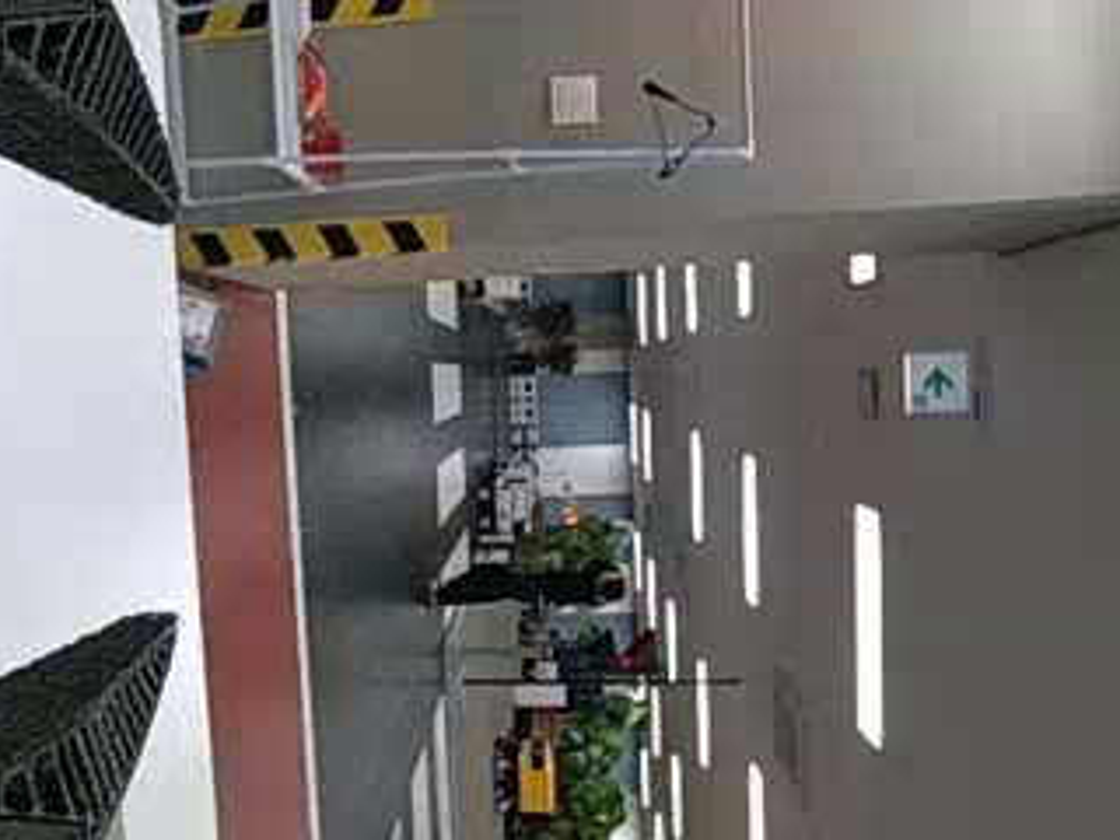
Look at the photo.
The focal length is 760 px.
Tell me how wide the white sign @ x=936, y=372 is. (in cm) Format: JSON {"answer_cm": 24.3}
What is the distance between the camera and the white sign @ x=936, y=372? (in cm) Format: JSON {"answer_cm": 285.6}
